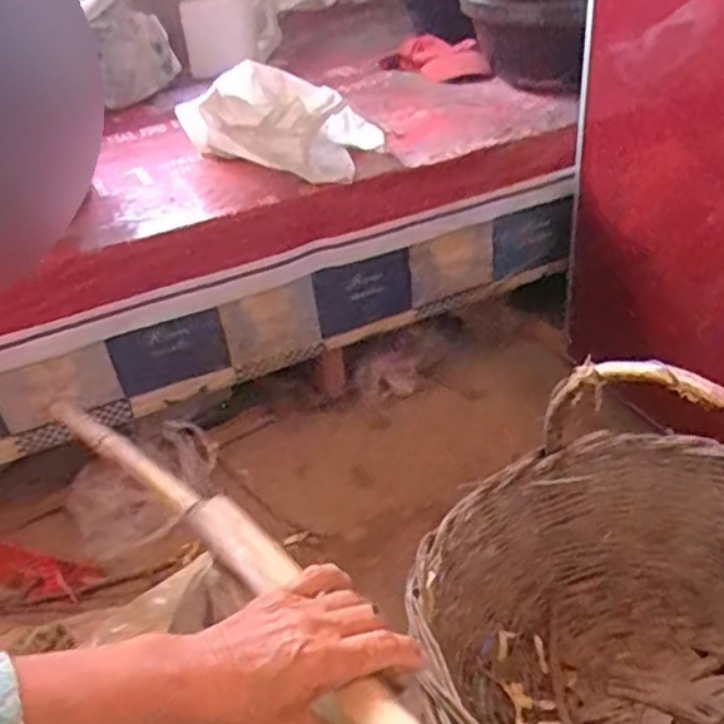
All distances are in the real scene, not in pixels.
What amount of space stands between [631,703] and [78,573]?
0.74m

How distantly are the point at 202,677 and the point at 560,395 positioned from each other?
0.53 meters

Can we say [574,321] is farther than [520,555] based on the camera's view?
Yes

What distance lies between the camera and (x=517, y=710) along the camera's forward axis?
80.0 centimetres

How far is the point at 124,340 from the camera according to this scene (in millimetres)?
1042

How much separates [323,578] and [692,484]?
632 millimetres

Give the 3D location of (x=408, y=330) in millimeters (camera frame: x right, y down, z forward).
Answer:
(81, -55, 1283)

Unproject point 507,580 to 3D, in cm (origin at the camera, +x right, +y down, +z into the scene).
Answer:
(17.8, 26.6, 91.2)

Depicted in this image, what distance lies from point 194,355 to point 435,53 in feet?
2.94

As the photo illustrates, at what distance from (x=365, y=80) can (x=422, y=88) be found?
0.12m

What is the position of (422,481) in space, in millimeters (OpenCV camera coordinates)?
(98, 193, 1208)

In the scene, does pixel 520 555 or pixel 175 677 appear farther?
pixel 520 555

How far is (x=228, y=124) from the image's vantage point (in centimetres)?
107.9

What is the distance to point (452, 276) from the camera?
1268mm

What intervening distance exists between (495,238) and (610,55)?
0.33 meters

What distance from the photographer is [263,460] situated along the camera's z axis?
1.26 metres

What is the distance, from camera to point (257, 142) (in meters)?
1.07

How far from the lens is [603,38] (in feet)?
3.43

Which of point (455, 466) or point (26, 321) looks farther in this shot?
point (455, 466)

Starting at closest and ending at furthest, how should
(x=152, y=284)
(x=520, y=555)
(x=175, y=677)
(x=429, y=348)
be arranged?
(x=175, y=677) → (x=520, y=555) → (x=152, y=284) → (x=429, y=348)

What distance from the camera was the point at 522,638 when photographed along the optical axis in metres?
0.88

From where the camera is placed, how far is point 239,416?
1.22 meters

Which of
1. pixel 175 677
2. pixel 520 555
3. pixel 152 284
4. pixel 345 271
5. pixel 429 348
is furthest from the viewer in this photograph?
pixel 429 348
